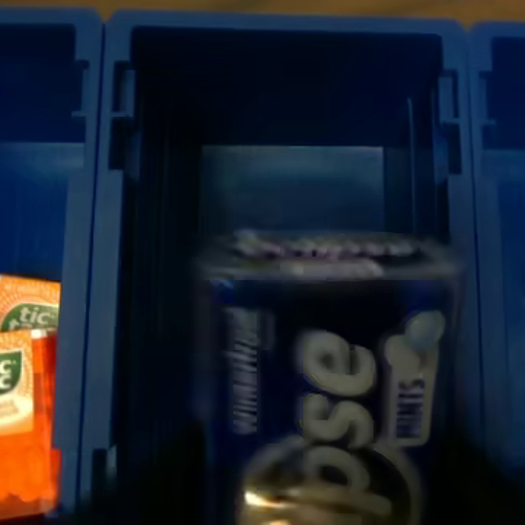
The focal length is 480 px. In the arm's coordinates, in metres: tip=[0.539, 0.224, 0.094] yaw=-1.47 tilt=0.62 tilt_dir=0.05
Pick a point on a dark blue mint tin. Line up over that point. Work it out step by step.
Dark blue mint tin: at (327, 381)
Spot straight below the gripper: (325, 413)
Gap right in the picture ≈ 0.000 m
Gap up in the picture ≈ 0.009 m
Picture right, in the arm's axes = (cos(yaw), sin(yaw)) = (cos(-1.47), sin(-1.47)) = (0.101, -0.995)
Picture up, in the arm's axes = (-sin(yaw), cos(yaw)) = (0.995, 0.101)
Move = gap right × picture right + gap up × picture up = 0.000 × (0.101, -0.995) + 0.009 × (0.995, 0.101) = (0.009, 0.001) m
New position = tip + move = (0.539, 0.224) + (0.009, 0.001) = (0.548, 0.225) m
Distance to move = √(0.009² + 0.001²) = 0.009 m
Lined up to begin with (within 0.02 m)? 0.009 < 0.02, so yes
